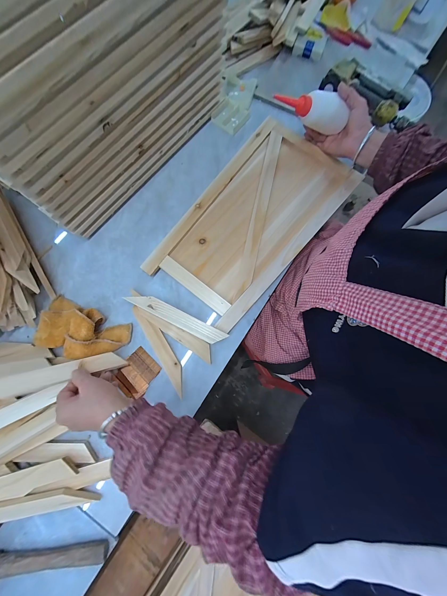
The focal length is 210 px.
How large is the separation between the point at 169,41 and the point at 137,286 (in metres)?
0.380

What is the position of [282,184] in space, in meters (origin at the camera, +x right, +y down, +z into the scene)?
(0.128, -0.246, 0.447)

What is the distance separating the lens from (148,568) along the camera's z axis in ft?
1.676

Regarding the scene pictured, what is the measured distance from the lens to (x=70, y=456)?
0.331m

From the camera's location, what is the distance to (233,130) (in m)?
0.481

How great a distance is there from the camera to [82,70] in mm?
249

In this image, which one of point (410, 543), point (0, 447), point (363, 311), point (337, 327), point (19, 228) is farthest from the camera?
point (19, 228)

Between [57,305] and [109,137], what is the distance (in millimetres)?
300

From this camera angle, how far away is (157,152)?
42.7 cm

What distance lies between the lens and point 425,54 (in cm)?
54.7

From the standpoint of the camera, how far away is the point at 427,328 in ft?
0.463

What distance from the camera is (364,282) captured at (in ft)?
0.663

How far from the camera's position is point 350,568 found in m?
0.137

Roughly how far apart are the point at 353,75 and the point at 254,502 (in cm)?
80.9

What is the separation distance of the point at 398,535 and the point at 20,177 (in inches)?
18.69

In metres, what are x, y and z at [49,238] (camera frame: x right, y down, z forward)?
(-0.349, -0.120, 0.415)

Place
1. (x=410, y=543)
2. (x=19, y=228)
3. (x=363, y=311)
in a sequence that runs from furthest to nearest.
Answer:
(x=19, y=228) → (x=363, y=311) → (x=410, y=543)

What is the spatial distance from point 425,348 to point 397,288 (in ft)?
0.182

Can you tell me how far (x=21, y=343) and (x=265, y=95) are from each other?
30.64 inches

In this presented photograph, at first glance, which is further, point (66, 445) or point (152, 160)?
point (152, 160)

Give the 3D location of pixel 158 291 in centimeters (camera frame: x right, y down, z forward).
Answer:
(-12.7, -1.3, 40.5)

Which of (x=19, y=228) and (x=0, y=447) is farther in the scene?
(x=19, y=228)
